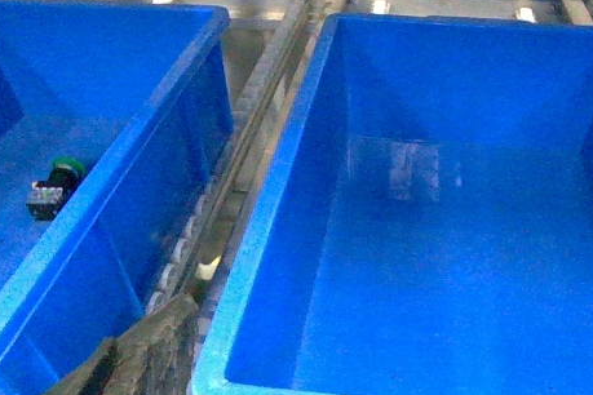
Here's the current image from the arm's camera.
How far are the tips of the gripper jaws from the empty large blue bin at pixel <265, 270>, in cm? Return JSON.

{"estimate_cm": 25.5}

